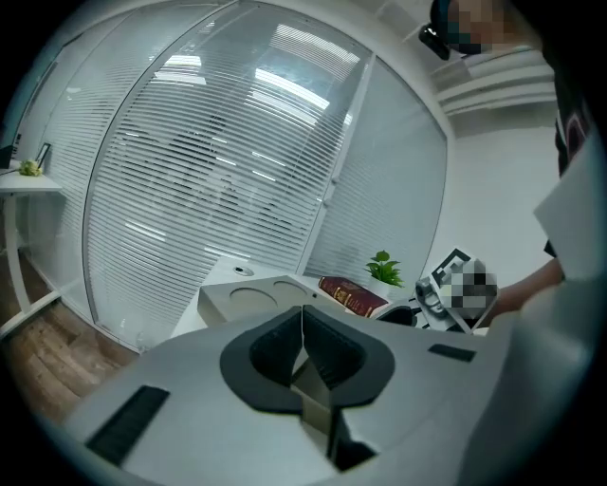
Which is the far one, the spot at (x=412, y=158) or the spot at (x=238, y=265)?

spot at (x=412, y=158)

How far does the spot at (x=238, y=265) sit from the spot at (x=328, y=124) (m)?

0.694

Distance of the spot at (x=339, y=119) from the lens (m)?

0.543

How far away from the viewer does the spot at (x=267, y=335) sit (m)?

0.068

Given the spot at (x=185, y=210) and the spot at (x=364, y=121), return the one farther from the camera.

spot at (x=364, y=121)

Tell me the distance from the camera to the spot at (x=328, y=124). Measure in m.

0.534

